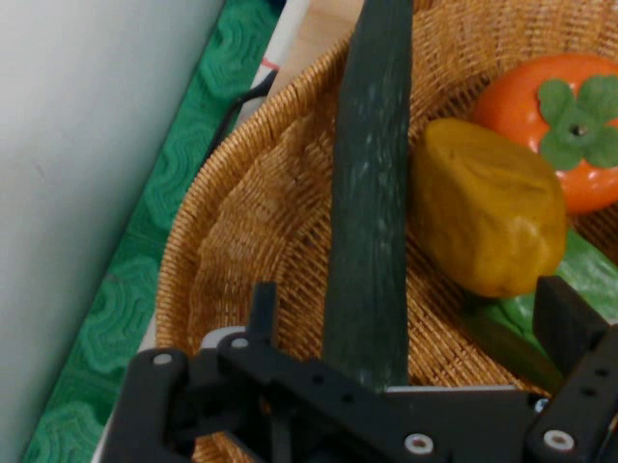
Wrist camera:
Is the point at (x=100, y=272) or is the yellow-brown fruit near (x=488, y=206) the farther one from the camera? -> point at (x=100, y=272)
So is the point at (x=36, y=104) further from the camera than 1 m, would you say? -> No.
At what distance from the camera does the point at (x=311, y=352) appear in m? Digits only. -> 0.334
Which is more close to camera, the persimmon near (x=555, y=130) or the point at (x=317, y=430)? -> point at (x=317, y=430)
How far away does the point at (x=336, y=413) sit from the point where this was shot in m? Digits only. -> 0.104
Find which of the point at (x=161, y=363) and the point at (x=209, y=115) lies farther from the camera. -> point at (x=209, y=115)
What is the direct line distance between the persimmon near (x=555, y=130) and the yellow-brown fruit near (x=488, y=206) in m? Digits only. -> 0.074
